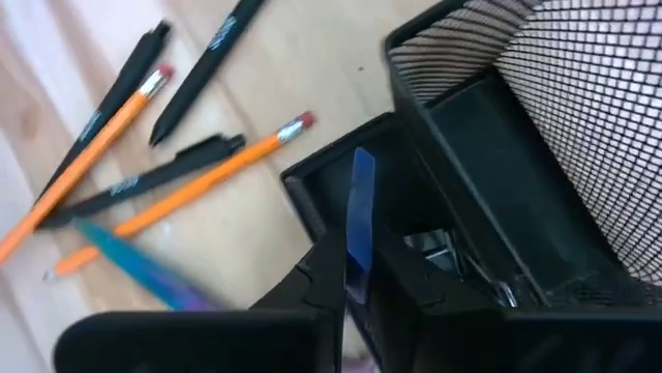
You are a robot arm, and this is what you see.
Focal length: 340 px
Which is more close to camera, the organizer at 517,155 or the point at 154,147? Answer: the organizer at 517,155
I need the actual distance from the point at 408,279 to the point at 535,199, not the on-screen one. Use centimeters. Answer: 11.6 centimeters
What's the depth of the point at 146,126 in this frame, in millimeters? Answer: 197 millimeters
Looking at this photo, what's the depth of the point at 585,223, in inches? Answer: 5.9 inches
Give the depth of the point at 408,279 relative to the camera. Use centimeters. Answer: 7.0 centimeters
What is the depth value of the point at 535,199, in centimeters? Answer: 15.4 centimeters
